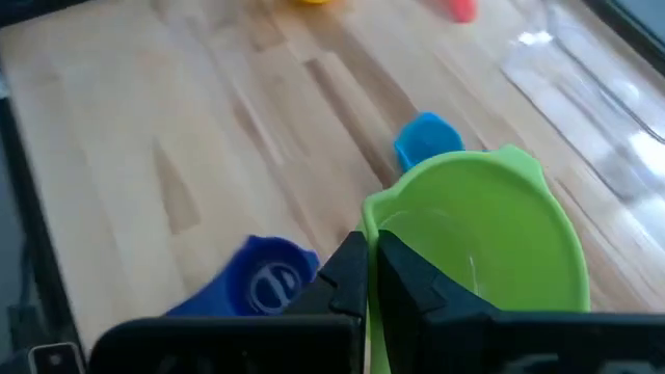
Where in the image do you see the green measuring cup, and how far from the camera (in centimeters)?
(473,234), 14.0 centimeters

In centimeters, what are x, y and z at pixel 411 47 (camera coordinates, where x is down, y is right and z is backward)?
(-18.3, 9.6, -43.8)

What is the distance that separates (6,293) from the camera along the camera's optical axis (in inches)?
11.87

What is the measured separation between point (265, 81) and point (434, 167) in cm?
33.4

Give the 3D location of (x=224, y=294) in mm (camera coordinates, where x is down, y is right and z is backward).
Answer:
(86, -92, -272)

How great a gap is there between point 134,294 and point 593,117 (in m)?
0.546

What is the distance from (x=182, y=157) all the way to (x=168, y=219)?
0.231ft

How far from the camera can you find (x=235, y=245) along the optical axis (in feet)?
1.096

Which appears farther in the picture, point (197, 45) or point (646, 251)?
point (197, 45)

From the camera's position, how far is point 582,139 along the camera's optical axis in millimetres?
397

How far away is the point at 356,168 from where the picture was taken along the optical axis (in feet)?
1.216

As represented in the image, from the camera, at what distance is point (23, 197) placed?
13.43 inches

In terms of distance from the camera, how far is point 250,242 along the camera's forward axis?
0.290 metres

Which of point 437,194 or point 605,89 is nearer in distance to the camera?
point 437,194

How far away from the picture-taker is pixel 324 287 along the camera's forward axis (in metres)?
0.068

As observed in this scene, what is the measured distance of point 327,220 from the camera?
34.8 centimetres

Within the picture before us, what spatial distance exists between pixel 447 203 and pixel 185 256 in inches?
10.97

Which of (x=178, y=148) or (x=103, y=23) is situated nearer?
(x=178, y=148)
